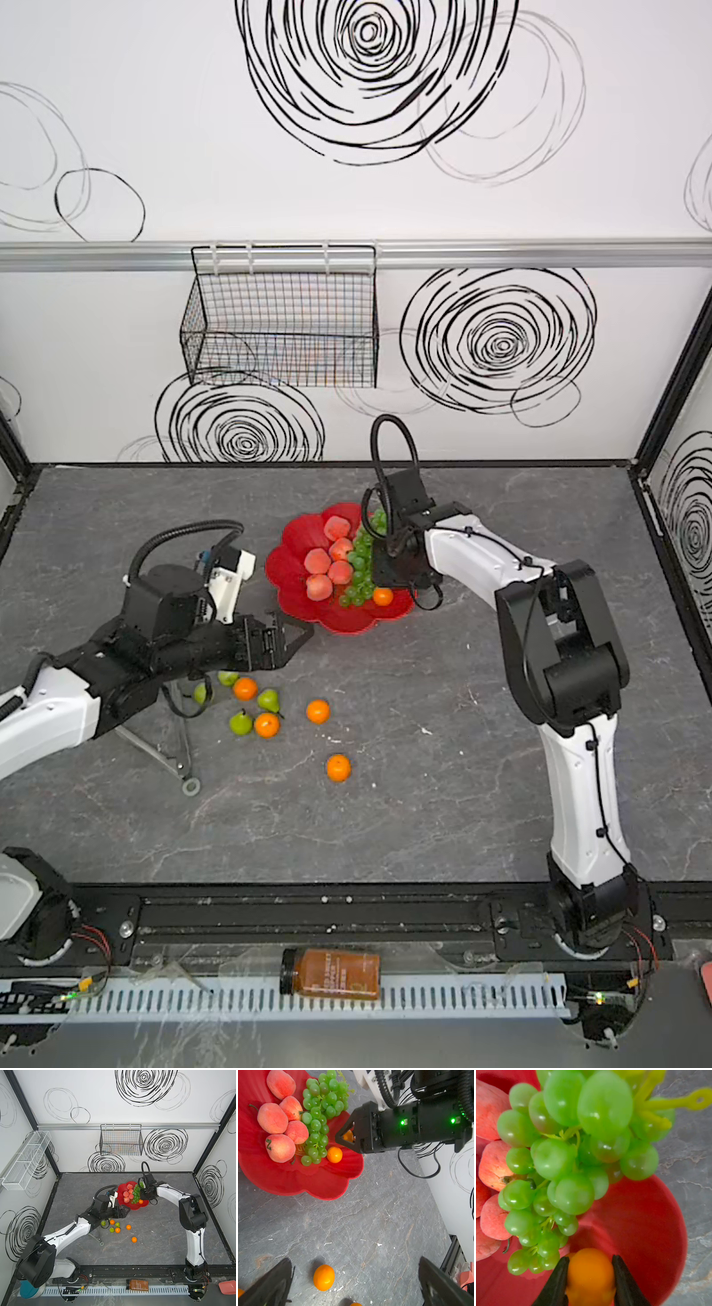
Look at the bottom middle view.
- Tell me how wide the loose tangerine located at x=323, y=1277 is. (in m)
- Approx. 0.032 m
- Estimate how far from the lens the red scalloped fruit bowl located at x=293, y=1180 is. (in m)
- Approx. 0.223 m
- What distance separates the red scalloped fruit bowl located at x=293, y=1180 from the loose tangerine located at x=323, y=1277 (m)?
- Approx. 0.147 m
